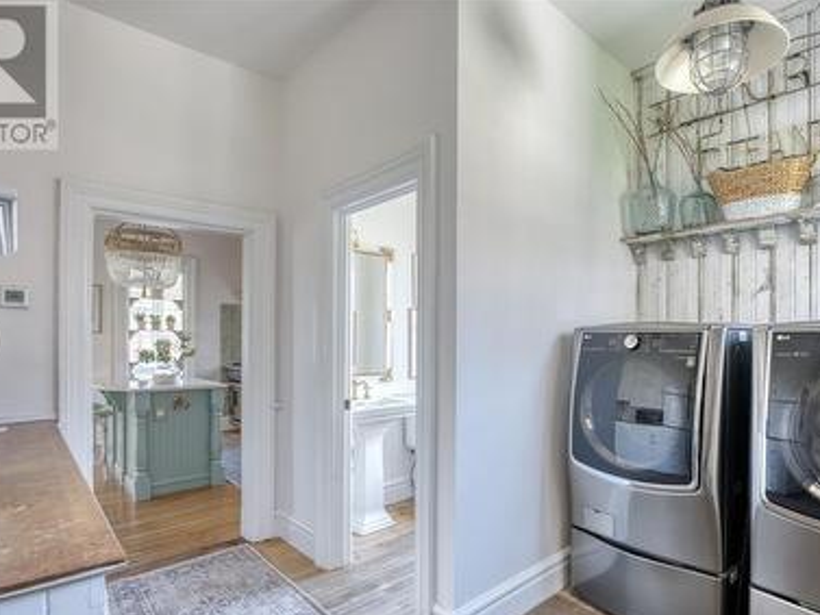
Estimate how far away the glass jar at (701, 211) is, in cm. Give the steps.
Endpoints: (677, 209), (719, 209)
Real size ≈ 21.6 cm
Size in the image = 719 − 677 = 42 px
Focal length ≈ 490 px
Depth = focal length × real size / size in the image = 490 × 21.6 / 42 = 252.0 cm
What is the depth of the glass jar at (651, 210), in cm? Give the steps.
Endpoints: (622, 210), (674, 210)
Real size ≈ 28.8 cm
Size in the image = 674 − 622 = 52 px
Depth = focal length × real size / size in the image = 490 × 28.8 / 52 = 271.4 cm
